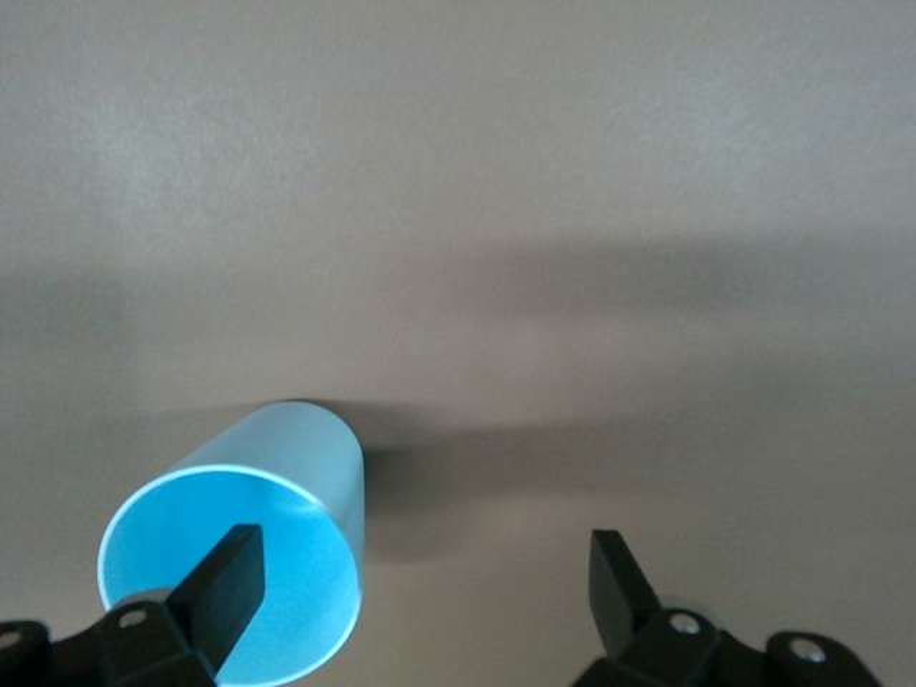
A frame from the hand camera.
the blue cup from fingertips, gripper axes (centimetres; count right and down and forward as positive): [-4.2, -2.7, -0.2]
